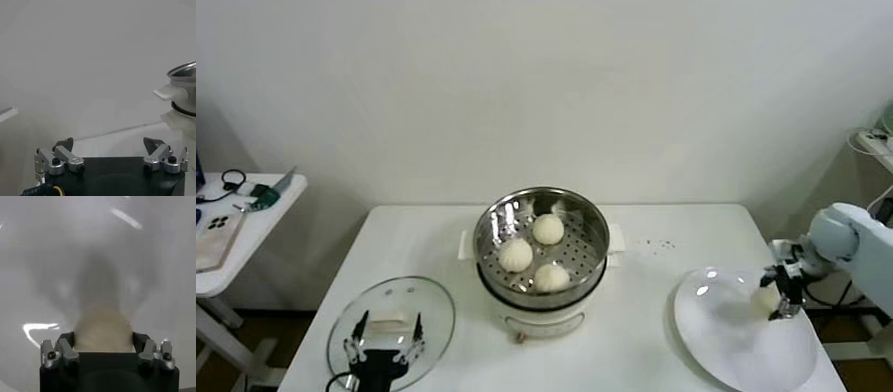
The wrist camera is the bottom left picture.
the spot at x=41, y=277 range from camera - 10.2 inches
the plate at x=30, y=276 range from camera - 10.1 inches
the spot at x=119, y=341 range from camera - 8.7 inches
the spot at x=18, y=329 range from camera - 10.2 inches
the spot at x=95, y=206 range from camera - 10.1 inches
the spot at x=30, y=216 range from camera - 9.7 inches
